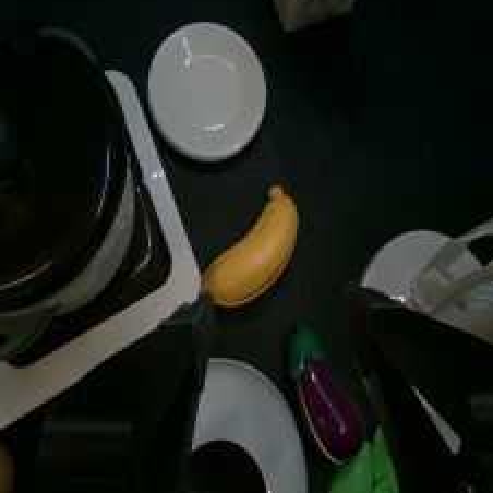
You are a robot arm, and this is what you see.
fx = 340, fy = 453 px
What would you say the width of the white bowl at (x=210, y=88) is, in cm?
approximately 10.1 cm
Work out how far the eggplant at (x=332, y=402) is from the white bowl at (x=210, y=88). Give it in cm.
approximately 22.0 cm
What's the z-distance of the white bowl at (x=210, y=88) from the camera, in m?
approximately 0.301 m
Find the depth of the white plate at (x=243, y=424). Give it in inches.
approximately 9.7 in
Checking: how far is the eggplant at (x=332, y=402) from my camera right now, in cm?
approximately 23.4 cm
